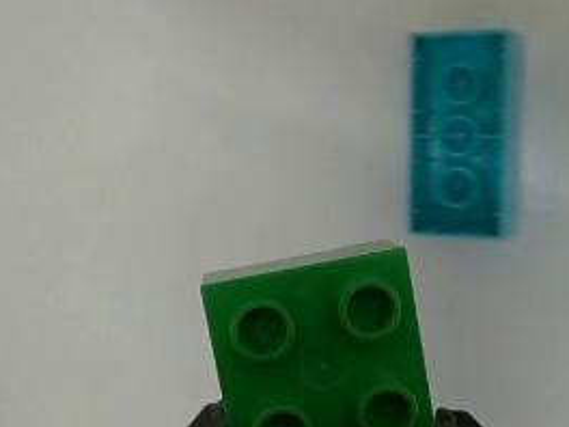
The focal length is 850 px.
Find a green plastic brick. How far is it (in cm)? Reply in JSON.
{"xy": [311, 333], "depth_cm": 13.5}
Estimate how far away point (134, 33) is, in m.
0.330
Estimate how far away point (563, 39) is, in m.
0.267
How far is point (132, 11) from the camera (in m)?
0.329
